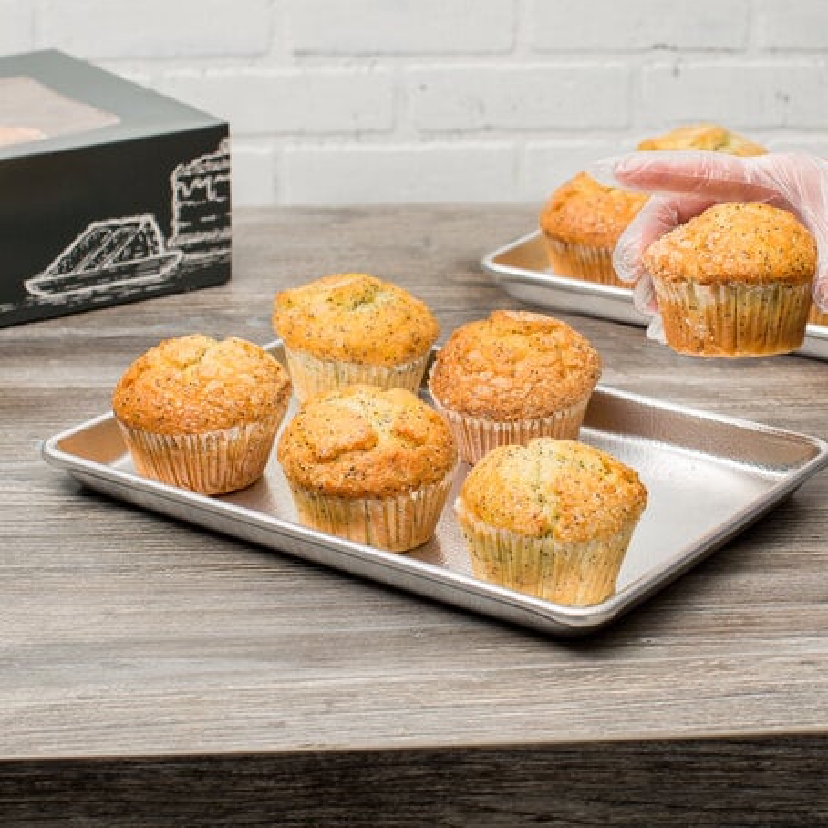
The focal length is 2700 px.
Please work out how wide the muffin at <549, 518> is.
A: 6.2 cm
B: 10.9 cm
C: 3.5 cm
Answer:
A
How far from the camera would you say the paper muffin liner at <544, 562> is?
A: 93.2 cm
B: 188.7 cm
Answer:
A
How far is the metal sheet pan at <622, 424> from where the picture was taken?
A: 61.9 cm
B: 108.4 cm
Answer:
B
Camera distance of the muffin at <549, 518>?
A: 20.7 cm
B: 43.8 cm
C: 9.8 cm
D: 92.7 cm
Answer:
D
